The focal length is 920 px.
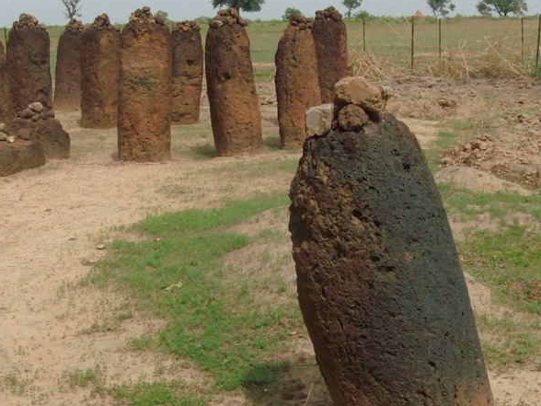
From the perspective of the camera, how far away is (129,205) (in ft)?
34.0

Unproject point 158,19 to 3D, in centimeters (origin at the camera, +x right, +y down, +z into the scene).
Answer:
(-162, -265, 1326)

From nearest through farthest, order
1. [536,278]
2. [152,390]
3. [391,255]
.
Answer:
[391,255]
[152,390]
[536,278]

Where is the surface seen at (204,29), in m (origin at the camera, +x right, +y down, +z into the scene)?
(-2.84, -7.47, 39.47)

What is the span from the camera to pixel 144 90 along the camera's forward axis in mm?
13078

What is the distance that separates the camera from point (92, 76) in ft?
55.4

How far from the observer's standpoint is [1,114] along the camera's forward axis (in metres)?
16.7

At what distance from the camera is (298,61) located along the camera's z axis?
44.2 feet

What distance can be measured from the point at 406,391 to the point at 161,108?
9543 millimetres

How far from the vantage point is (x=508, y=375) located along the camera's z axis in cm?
526

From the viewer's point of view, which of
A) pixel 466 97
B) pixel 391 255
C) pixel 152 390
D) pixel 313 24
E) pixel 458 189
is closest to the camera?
pixel 391 255

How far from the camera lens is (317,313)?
4390 millimetres

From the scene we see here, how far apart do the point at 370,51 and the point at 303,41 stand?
52.4 ft

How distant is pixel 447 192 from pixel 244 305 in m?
2.95

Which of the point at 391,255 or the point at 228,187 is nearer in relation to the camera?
the point at 391,255

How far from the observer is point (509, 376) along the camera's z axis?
525cm

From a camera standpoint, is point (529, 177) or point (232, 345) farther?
point (529, 177)

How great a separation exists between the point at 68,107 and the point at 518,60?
11882 millimetres

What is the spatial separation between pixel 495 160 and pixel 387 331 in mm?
7233

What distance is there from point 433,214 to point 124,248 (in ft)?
14.8

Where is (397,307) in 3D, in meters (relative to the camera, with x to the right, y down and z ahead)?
(0.58, 0.48, 4.18)

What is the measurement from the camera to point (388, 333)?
420cm

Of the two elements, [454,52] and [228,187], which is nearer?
[228,187]
